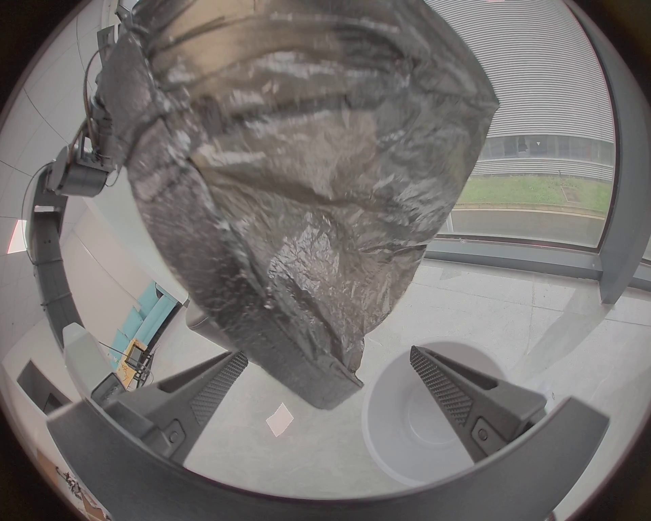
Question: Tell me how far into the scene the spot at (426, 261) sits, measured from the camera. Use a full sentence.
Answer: Measured from the camera, the spot at (426, 261) is 0.644m away.

